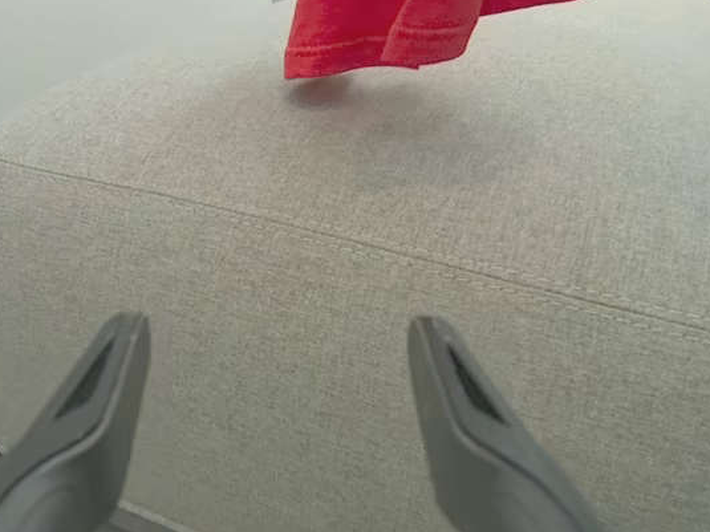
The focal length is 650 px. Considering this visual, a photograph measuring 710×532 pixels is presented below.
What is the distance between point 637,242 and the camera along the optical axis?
292mm

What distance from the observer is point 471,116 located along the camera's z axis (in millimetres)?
363

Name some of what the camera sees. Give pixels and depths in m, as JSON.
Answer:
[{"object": "grey seat", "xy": [470, 242], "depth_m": 0.293}]

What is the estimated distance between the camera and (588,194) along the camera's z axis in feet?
1.021

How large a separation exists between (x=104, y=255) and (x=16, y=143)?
0.102 m

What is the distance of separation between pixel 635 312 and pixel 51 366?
0.298 m

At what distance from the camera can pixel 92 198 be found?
329 millimetres

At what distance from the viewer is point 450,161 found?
32.8cm

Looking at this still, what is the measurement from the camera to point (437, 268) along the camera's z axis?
28.9cm

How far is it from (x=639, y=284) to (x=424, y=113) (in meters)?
0.145

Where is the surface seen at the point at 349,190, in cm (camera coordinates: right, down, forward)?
(-0.3, -3.6, 31.4)

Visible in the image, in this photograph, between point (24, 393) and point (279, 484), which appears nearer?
point (279, 484)

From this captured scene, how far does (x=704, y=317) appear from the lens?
0.273m

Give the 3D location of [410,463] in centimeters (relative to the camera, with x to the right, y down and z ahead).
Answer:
(2.5, 8.9, 29.5)

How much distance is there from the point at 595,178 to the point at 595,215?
28mm

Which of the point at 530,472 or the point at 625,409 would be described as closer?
the point at 530,472

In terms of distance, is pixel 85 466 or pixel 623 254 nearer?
pixel 85 466

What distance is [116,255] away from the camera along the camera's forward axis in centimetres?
32.1
